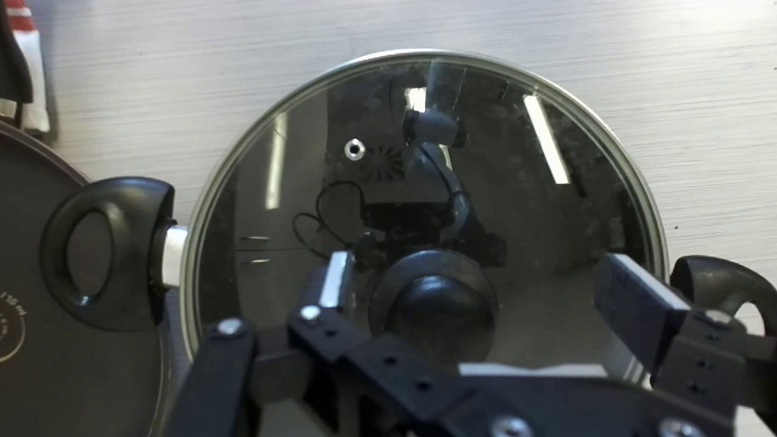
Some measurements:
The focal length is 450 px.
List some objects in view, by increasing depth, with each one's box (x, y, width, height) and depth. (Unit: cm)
black pot with lid: [40, 50, 628, 333]; 21.9 cm
red and white packet: [0, 0, 50, 132]; 29.3 cm
black frying pan: [0, 123, 171, 314]; 33.2 cm

